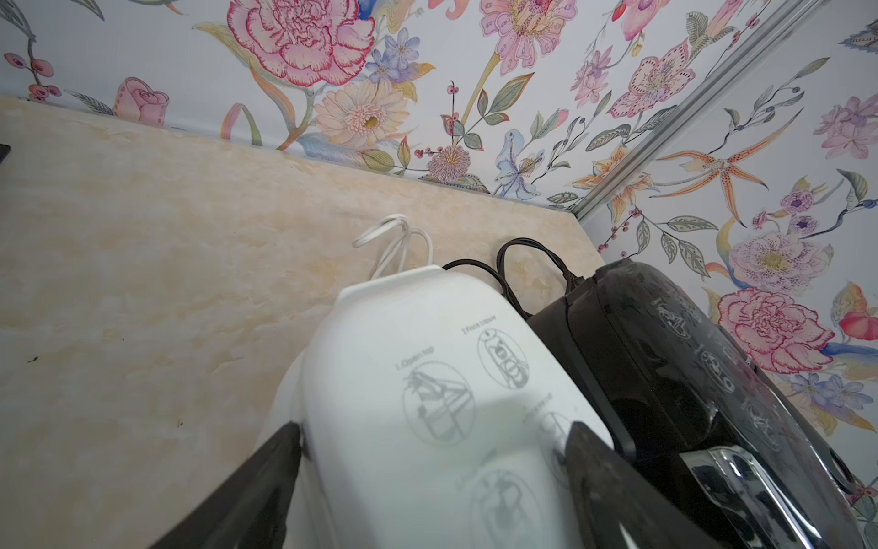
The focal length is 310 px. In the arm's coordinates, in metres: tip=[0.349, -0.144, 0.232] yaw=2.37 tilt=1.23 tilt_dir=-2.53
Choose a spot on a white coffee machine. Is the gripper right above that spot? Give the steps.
White coffee machine: at (428, 379)
Spot straight below the gripper: (435, 441)
Offset right in the picture: about -0.008 m
Offset up in the picture: about 0.012 m
Picture right, in the arm's axes = (cos(yaw), sin(yaw)) = (cos(2.37), sin(2.37)) = (-0.717, 0.697)
Picture up, in the arm's axes = (-sin(yaw), cos(yaw)) = (-0.697, -0.717)
Move = offset right * picture right + offset up * picture up = -0.008 * (-0.717, 0.697) + 0.012 * (-0.697, -0.717) = (-0.003, -0.014) m
New position = tip + move = (0.349, -0.144) + (-0.003, -0.014) = (0.346, -0.158) m
Length of the move = sqrt((-0.003)^2 + (-0.014)^2) = 0.014 m
Lined up (within 0.02 m)? 0.014 < 0.02, so yes
